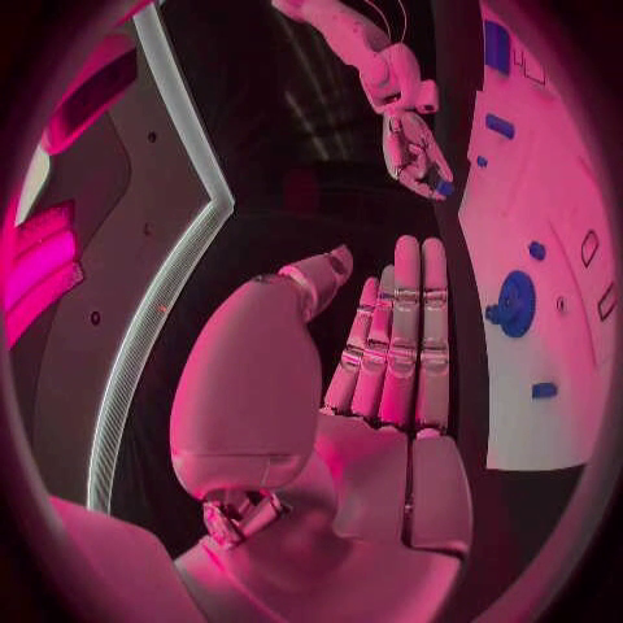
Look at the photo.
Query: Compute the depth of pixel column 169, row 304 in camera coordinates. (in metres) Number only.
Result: 0.939
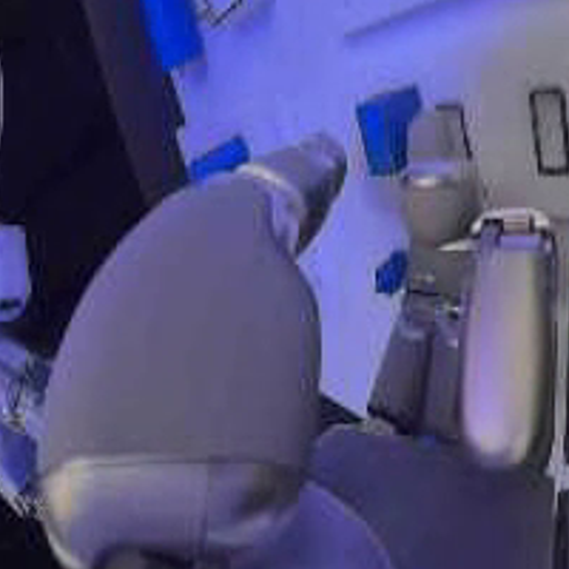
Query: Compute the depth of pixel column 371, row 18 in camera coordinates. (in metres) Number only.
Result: 0.128
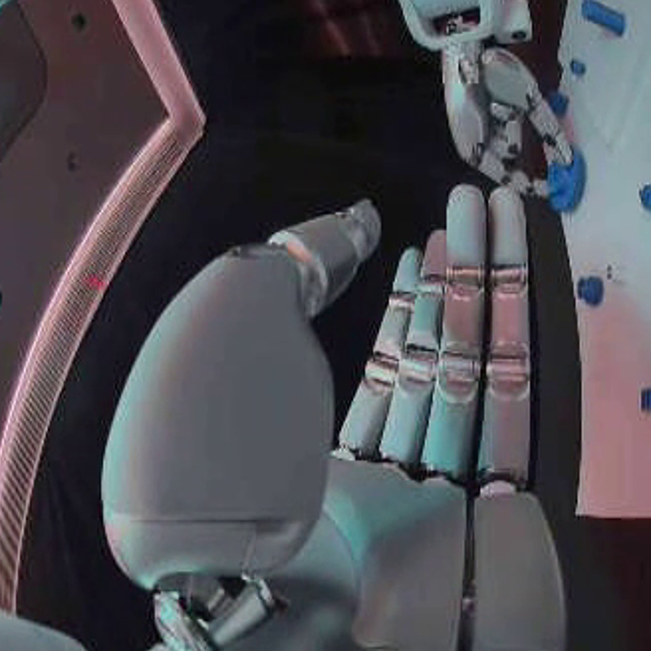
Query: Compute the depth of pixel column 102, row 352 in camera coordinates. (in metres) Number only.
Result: 0.848
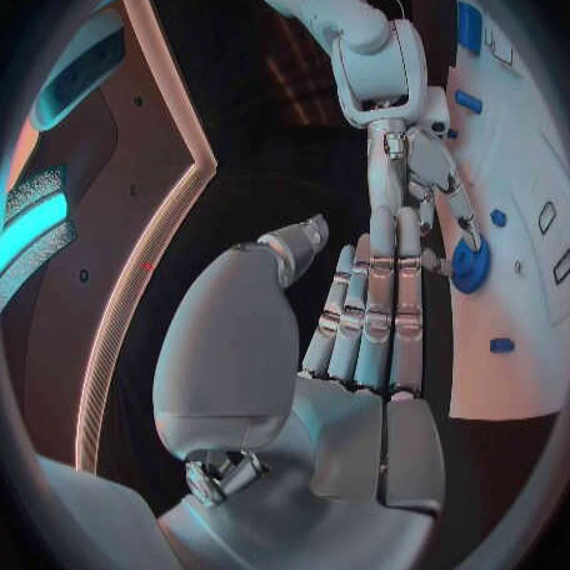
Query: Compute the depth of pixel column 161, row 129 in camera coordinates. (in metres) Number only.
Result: 0.897
